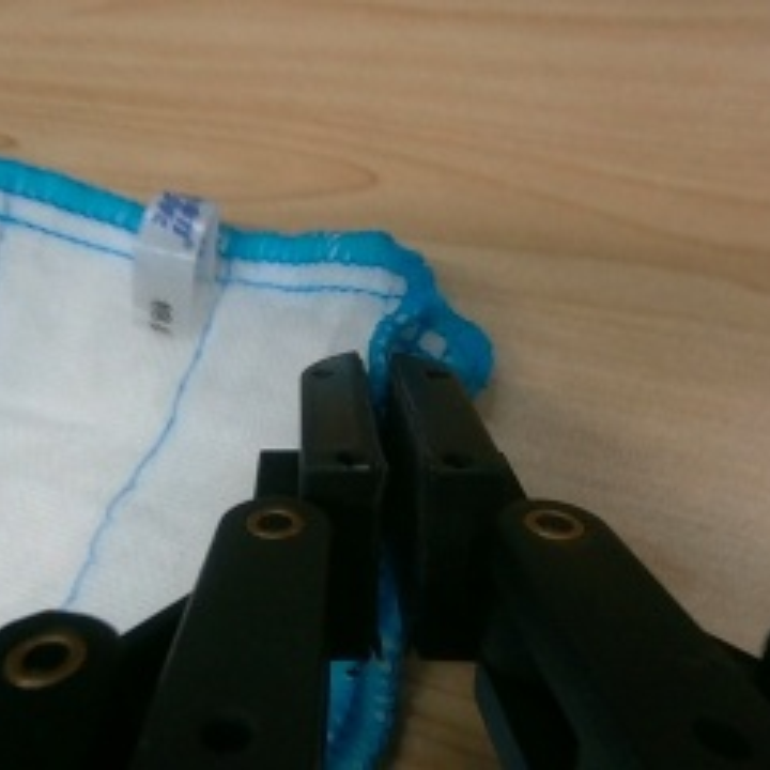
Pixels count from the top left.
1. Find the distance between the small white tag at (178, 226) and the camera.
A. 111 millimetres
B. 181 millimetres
A.
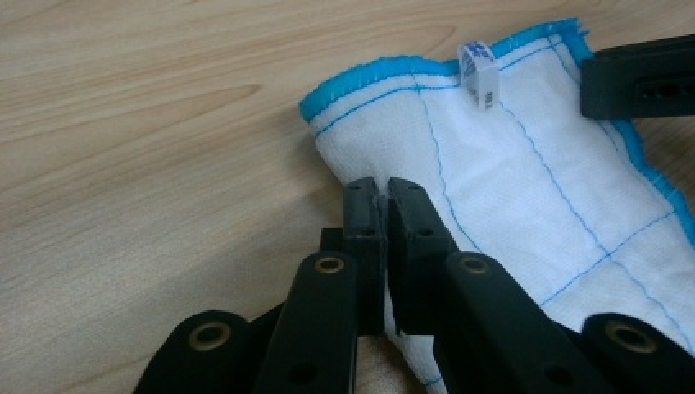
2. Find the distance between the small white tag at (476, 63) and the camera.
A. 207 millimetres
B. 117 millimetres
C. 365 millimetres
B.
